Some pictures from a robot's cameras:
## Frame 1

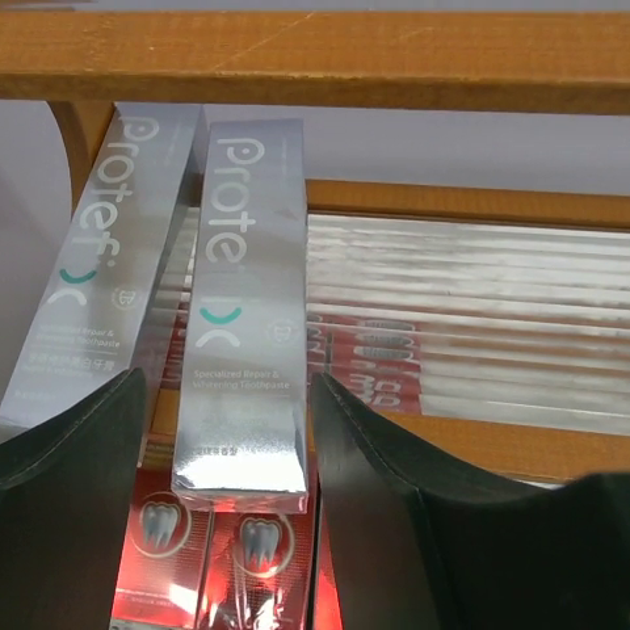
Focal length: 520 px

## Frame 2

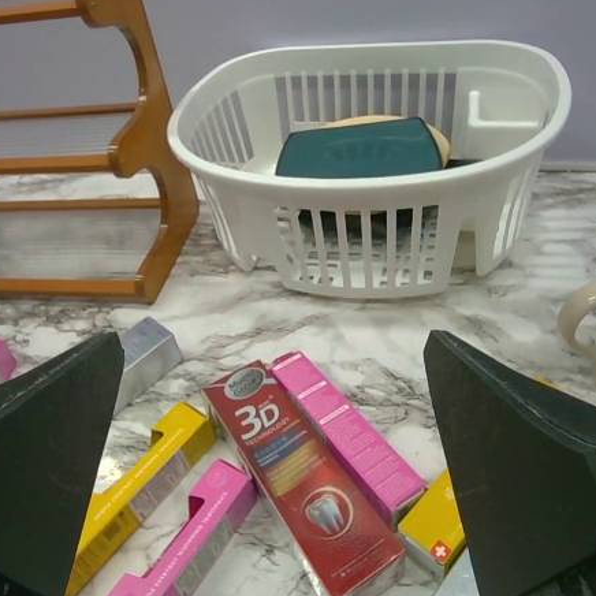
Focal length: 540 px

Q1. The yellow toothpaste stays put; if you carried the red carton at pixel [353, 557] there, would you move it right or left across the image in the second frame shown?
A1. left

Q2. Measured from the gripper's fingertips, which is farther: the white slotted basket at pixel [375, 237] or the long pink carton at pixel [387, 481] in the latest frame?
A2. white slotted basket

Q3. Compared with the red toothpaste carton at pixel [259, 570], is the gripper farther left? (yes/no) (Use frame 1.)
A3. yes

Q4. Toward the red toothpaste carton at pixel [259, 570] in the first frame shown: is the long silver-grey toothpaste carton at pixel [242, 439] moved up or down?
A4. down

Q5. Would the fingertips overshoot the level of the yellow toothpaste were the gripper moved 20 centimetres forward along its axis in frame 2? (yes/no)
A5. yes

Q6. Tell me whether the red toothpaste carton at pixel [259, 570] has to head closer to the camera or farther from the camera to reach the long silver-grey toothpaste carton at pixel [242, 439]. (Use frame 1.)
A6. closer

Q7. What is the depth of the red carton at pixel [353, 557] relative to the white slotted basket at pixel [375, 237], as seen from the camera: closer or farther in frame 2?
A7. closer

